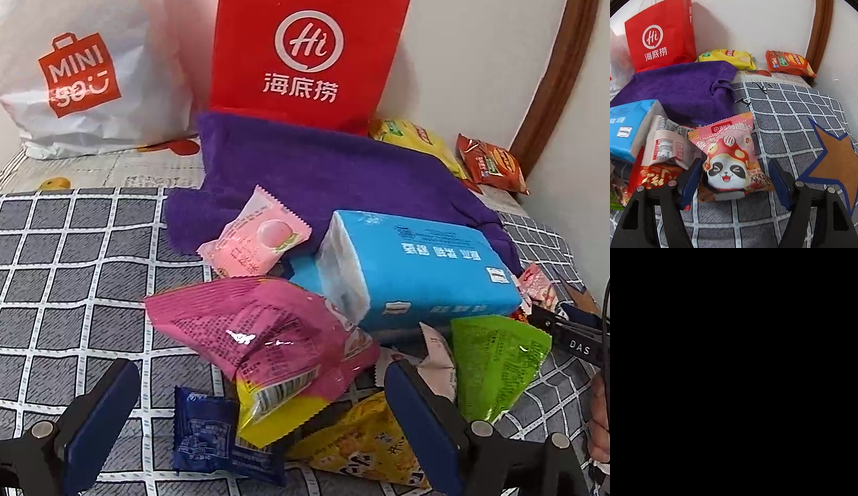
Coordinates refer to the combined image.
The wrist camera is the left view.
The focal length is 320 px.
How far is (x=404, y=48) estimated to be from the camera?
1.486 ft

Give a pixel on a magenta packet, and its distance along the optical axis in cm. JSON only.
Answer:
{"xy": [262, 334], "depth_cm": 14.0}

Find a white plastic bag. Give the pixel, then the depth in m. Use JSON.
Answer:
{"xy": [76, 58], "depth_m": 0.235}

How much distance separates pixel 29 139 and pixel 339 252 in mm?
405

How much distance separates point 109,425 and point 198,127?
35.8 centimetres

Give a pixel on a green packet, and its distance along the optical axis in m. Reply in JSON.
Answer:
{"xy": [497, 359], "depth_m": 0.153}

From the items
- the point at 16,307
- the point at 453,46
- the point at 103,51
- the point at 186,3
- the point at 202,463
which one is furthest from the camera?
the point at 453,46

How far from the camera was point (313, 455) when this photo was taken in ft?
0.461

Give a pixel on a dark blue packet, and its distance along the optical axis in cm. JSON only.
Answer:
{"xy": [216, 432], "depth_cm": 13.2}

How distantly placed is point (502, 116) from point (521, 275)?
0.458 m

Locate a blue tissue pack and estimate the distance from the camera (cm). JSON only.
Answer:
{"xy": [414, 267], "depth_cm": 20.3}

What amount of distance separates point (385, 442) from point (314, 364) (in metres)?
0.051

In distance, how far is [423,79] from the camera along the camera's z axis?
500 mm

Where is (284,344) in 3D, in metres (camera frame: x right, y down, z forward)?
(-0.009, 0.045, 0.145)

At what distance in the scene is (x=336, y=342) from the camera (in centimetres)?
15.3

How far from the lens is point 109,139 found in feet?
1.066

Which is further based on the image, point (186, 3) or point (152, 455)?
point (186, 3)

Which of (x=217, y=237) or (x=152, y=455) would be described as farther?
(x=217, y=237)

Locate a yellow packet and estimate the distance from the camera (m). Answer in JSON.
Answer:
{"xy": [362, 438], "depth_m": 0.125}

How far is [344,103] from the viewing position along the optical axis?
0.400 m

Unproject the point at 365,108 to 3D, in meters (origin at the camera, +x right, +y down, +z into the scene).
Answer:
(0.087, -0.193, 0.408)

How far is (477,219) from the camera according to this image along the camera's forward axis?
0.361m

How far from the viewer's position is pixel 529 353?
15.0 cm
